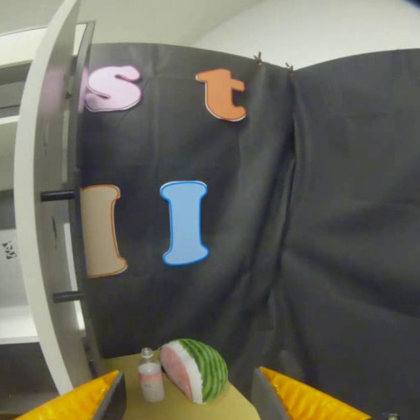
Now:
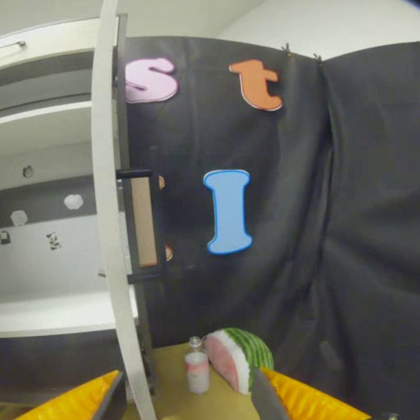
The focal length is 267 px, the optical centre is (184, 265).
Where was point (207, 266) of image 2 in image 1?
[162, 277]
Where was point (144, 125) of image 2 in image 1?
[104, 134]
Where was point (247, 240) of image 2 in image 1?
[203, 252]
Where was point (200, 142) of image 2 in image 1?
[159, 152]
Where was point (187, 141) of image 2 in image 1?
[146, 151]
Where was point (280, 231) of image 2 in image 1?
[237, 243]
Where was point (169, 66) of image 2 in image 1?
[135, 74]
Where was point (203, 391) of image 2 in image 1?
[158, 400]
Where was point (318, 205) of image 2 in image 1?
[276, 216]
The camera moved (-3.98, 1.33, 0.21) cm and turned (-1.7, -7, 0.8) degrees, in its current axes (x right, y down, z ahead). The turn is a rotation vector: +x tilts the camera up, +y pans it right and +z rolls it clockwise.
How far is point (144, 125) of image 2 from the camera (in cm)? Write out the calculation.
Match in image 1: (104, 134)
Lens distortion: too large to triangulate
Estimated depth ≈ 66.9 cm
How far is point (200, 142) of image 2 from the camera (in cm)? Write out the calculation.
Match in image 1: (159, 152)
Lens distortion: too large to triangulate
Estimated depth ≈ 70.8 cm
